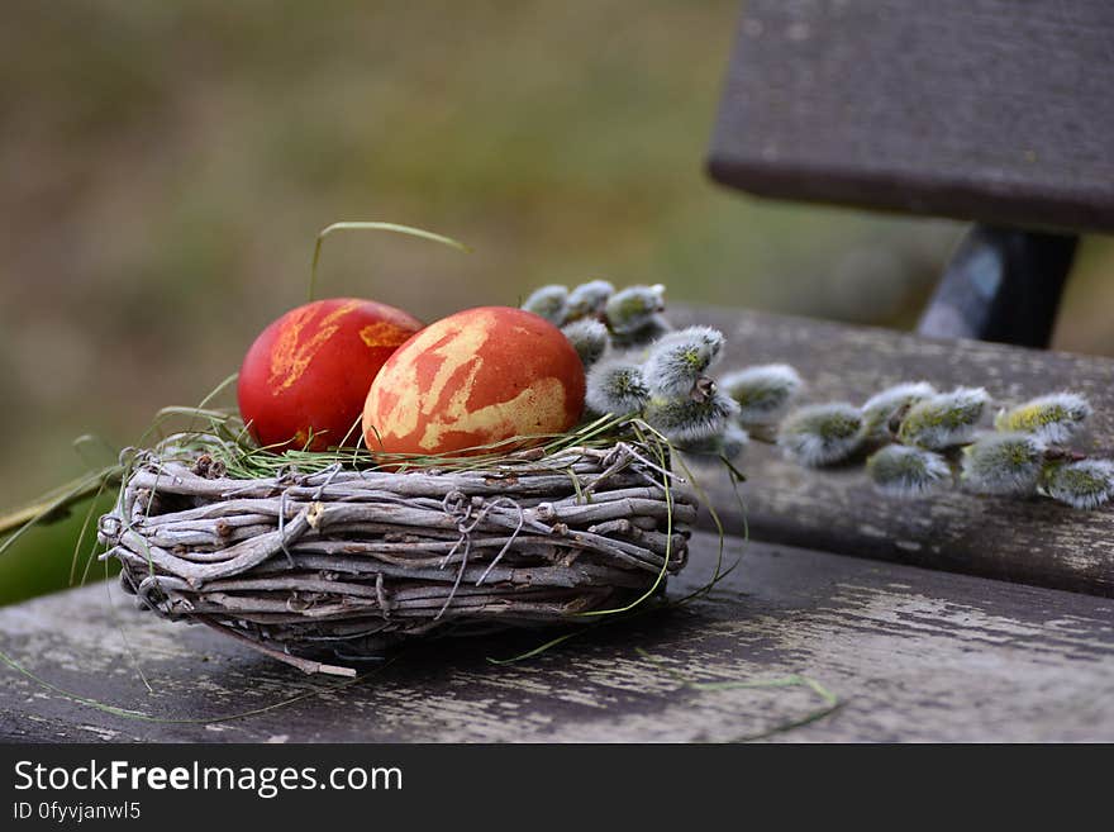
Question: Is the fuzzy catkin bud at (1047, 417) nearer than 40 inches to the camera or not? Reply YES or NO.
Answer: YES

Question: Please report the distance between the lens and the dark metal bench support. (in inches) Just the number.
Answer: 25.1

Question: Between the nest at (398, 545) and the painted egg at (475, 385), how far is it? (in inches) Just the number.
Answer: 2.3

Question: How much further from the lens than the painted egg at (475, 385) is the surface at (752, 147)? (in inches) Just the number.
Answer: 6.1

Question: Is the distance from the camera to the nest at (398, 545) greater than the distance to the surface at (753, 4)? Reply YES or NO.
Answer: NO

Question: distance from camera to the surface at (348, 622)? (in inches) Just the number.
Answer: 16.9

